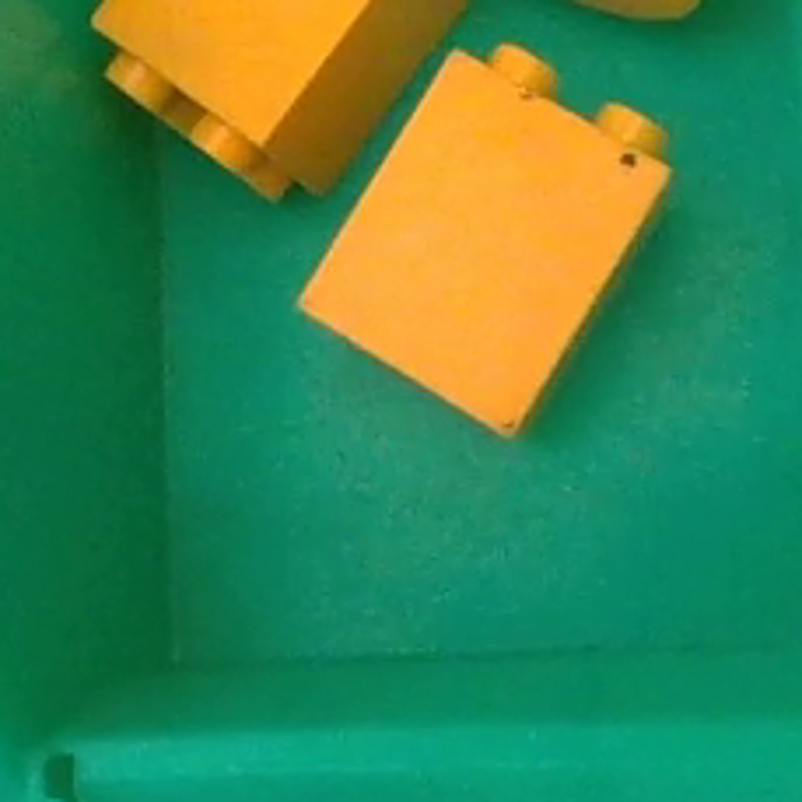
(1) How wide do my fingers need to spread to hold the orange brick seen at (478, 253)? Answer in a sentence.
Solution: In reality, the orange brick seen at (478, 253) is 1.2 inches wide.
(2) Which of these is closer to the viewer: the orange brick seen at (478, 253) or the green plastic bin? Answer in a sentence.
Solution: Of the orange brick seen at (478, 253) and the green plastic bin, nearest the camera position is the orange brick.
